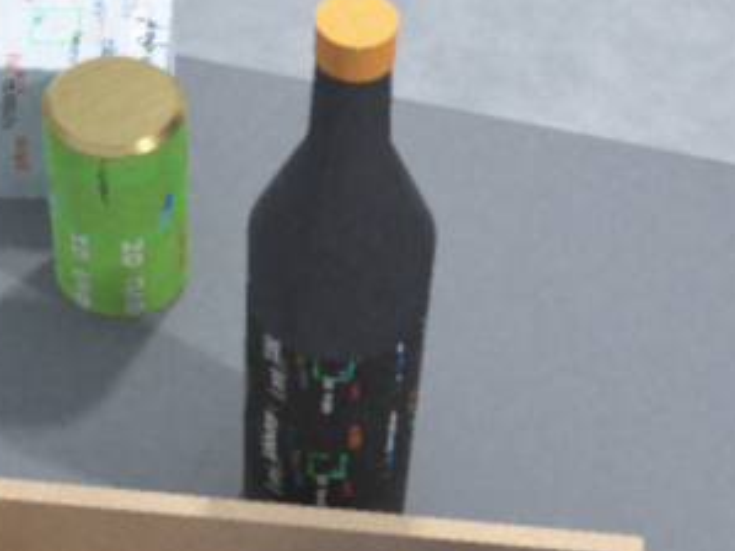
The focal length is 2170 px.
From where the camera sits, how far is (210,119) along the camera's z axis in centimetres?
116.7

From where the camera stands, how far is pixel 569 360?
3.521 ft

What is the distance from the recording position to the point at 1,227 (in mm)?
1109

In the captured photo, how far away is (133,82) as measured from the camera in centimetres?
100.9

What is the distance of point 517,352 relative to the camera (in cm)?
107.4

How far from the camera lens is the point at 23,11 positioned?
1076 mm

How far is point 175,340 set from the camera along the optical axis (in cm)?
106.7
